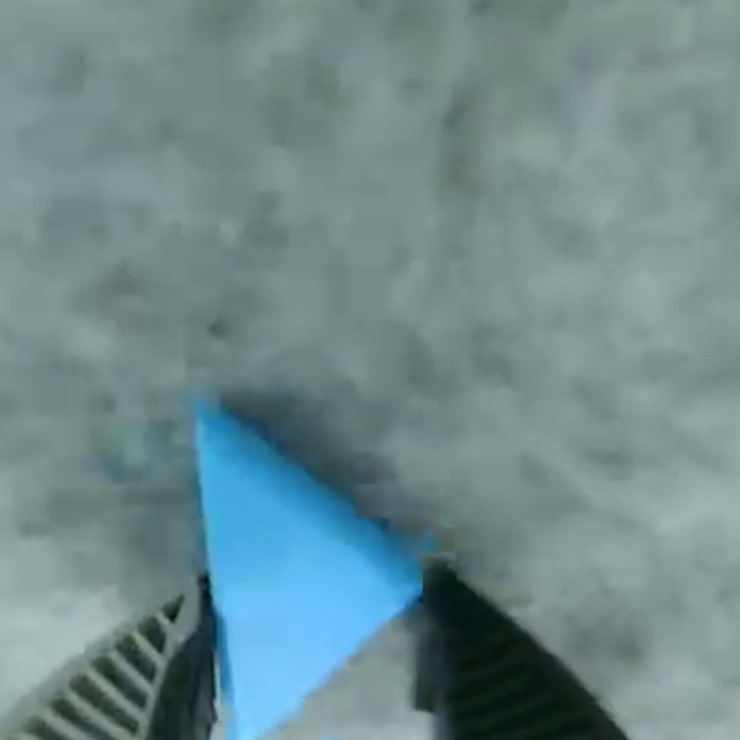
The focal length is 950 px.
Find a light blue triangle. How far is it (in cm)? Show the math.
Location: (284, 571)
Edges: (209, 577), (419, 558)
Span in the image = sqrt((419 - 209)**2 + (577 - 558)**2) = 211 px
Physical span ~ 2.5 cm
Depth = focal length * physical span / span in the image = 950 * 2.5 / 211 = 11.3 cm
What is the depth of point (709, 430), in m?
0.107
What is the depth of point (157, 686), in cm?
10.2
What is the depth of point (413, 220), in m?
0.095
